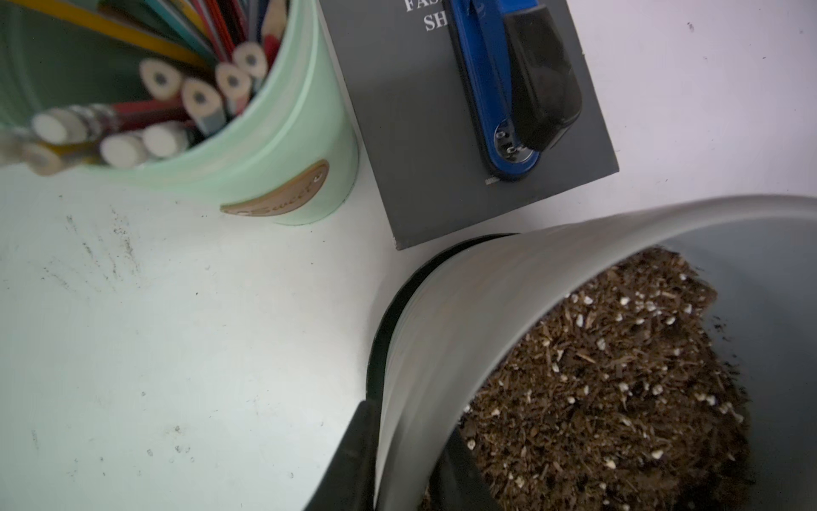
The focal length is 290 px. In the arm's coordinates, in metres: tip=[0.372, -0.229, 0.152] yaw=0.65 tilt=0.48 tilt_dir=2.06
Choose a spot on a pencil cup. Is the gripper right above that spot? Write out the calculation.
Pencil cup: pixel (273, 145)
Where the gripper would land: (403, 415)
Gap right in the image ≈ -0.045 m
Gap up in the image ≈ 0.086 m
Image right, in the arm's axes = (cos(yaw), sin(yaw)) = (cos(0.65), sin(0.65)) = (0.796, 0.605)
Image up, in the arm's axes = (-sin(yaw), cos(yaw)) = (-0.605, 0.796)
Move = gap right × image right + gap up × image up = -0.045 × (0.796, 0.605) + 0.086 × (-0.605, 0.796) = (-0.088, 0.041) m
Goal = tip + move = (0.372, -0.229) + (-0.088, 0.041) = (0.284, -0.188) m
Length of the move = √((-0.088)² + 0.041²) = 0.097 m
Lined up (within 0.02 m)? 0.097 ≥ 0.02, so no
